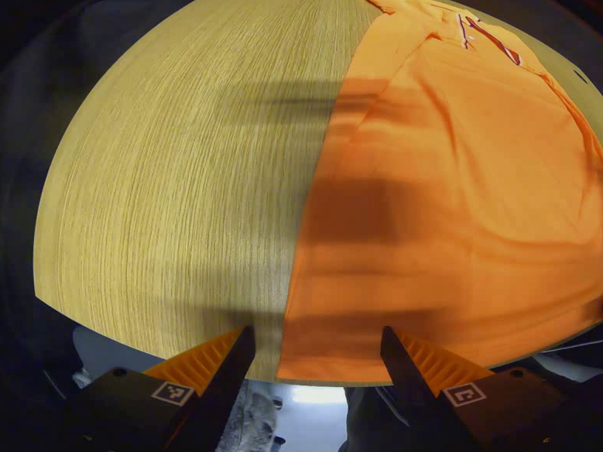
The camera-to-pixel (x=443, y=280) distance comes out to 158 millimetres.
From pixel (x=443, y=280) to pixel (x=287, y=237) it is 122 millimetres.
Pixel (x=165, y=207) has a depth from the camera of 189 millimetres.
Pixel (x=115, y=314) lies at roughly 181 millimetres from the camera.
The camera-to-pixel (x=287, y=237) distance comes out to 179 millimetres.
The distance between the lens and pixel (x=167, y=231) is 186 millimetres.
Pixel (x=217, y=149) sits 193 millimetres from the camera.
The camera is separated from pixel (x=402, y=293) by 162 millimetres.
